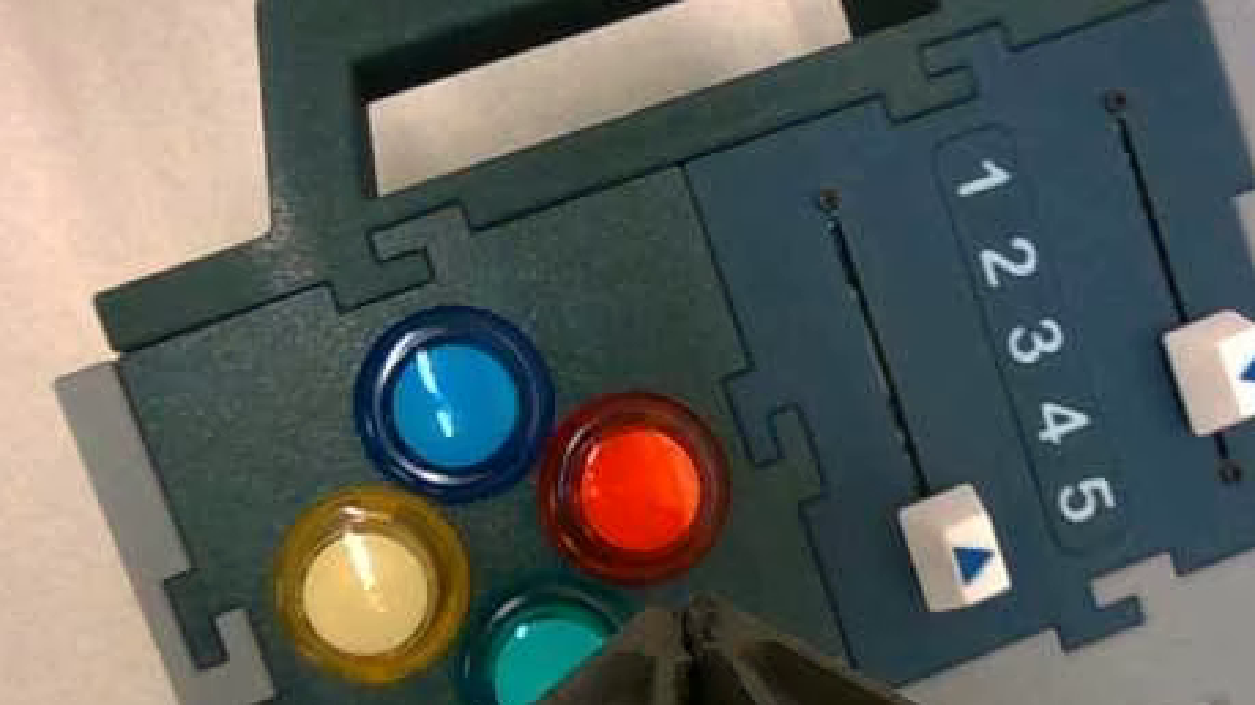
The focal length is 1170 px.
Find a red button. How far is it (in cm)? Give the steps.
Position in the image: (638, 485)
Edges: (632, 392), (632, 586)
Size in the image = 586 − 392 = 194 px
True size ≈ 3.3 cm
Distance from the camera = focal length × true size ÷ size in the image = 1170 × 3.3 ÷ 194 = 19.9 cm
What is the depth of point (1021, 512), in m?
0.21
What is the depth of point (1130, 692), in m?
0.21
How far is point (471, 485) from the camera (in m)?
0.19
